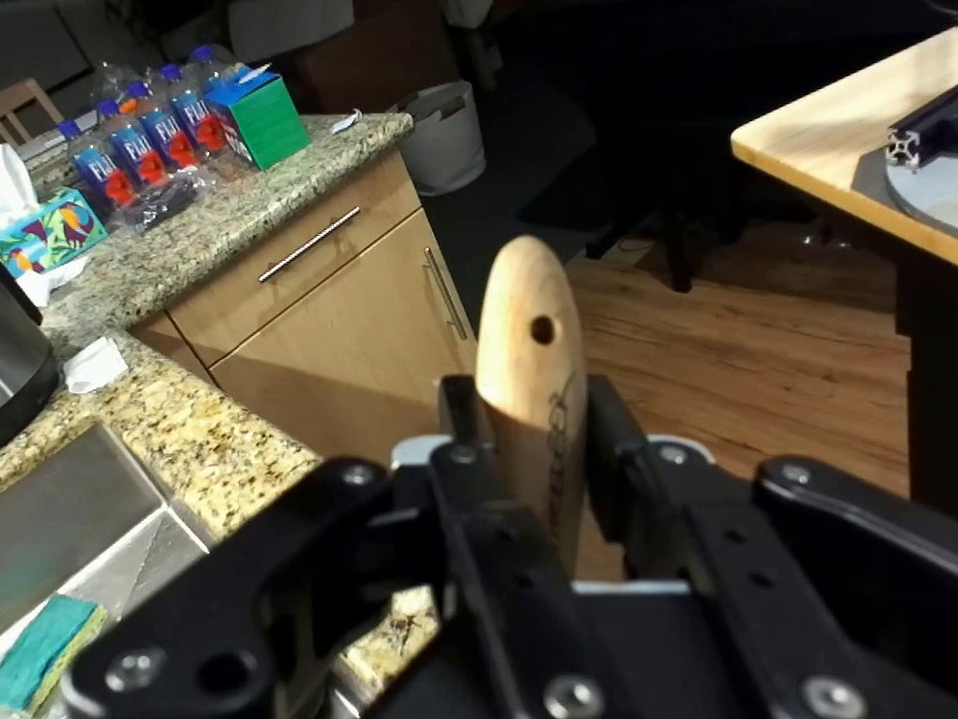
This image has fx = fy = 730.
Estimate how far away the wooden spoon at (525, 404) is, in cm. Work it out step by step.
Actual size ≈ 2.2 cm
Edges: (480, 404), (586, 404)
Apparent size = 586 - 480 = 106 px
Depth = focal length * actual size / apparent size = 730 * 2.2 / 106 = 15.2 cm
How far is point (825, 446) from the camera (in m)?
1.405
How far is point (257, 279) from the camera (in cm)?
108.4
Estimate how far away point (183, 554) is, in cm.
77.4
